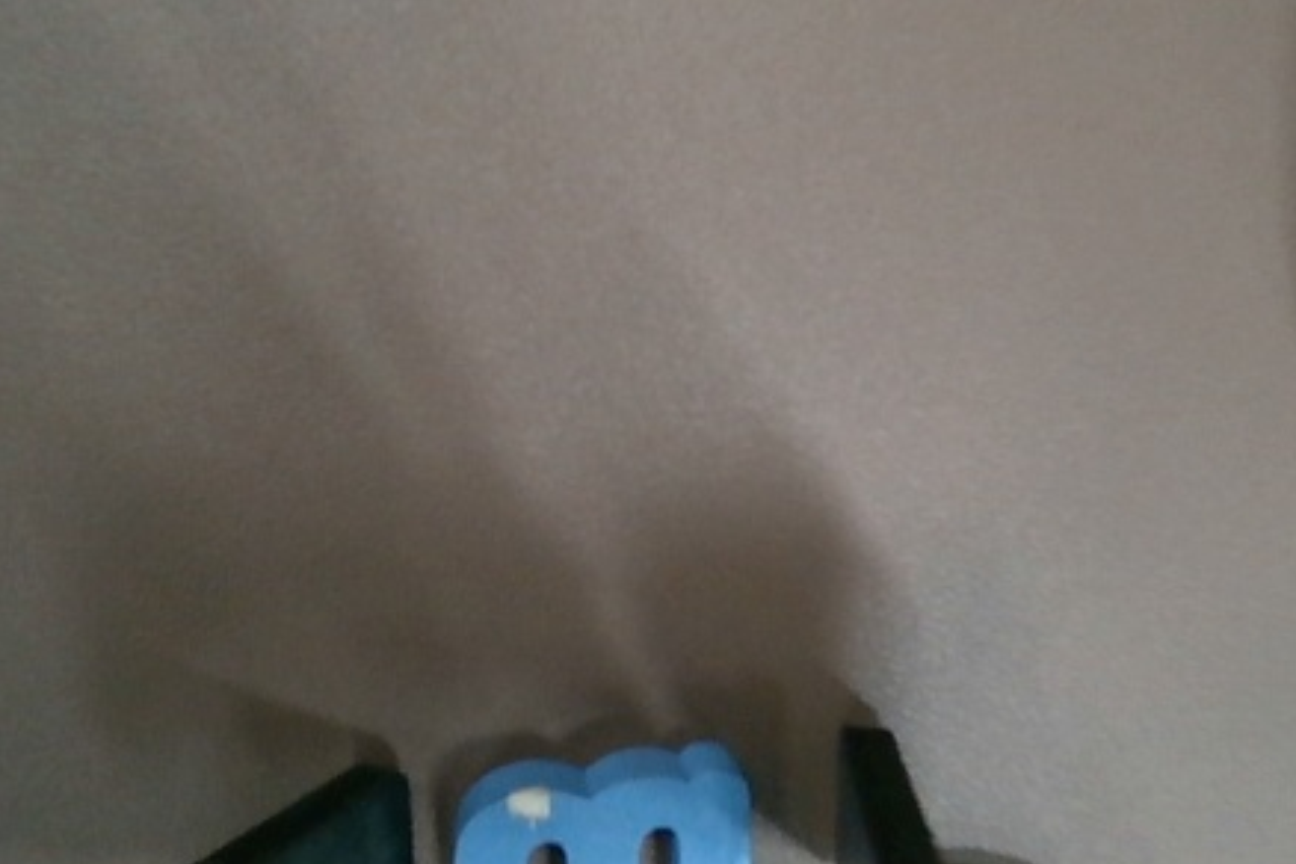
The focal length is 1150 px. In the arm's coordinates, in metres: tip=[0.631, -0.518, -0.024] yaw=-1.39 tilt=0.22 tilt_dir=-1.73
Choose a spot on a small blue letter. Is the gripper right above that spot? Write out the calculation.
Small blue letter: at (599, 812)
Where the gripper would land: (618, 822)
Gap right in the image ~ -0.006 m
Gap up in the image ~ 0.015 m
Image right, in the arm's axes = (cos(yaw), sin(yaw)) = (cos(-1.39), sin(-1.39)) = (0.180, -0.984)
Image up, in the arm's axes = (-sin(yaw), cos(yaw)) = (0.984, 0.180)
Move = gap right * image right + gap up * image up = -0.006 * (0.180, -0.984) + 0.015 * (0.984, 0.180) = (0.014, 0.009) m
New position = tip + move = (0.631, -0.518) + (0.014, 0.009) = (0.645, -0.509) m
Distance to move = sqrt(0.014**2 + 0.009**2) = 0.017 m
Lined up (within 0.02 m)? 0.017 < 0.02, so yes
